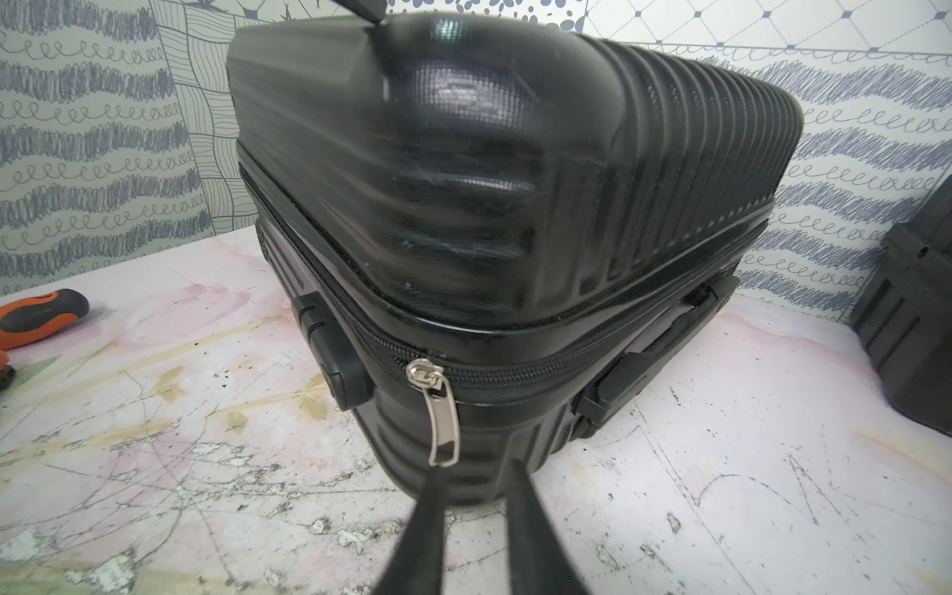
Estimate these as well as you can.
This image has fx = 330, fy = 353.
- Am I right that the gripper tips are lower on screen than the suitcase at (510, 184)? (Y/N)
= Y
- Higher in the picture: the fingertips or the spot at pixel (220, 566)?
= the fingertips
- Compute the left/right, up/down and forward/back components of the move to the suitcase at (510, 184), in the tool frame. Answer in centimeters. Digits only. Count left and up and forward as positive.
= [-1.0, 7.1, 3.0]
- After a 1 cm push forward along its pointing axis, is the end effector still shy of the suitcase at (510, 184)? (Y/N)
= Y
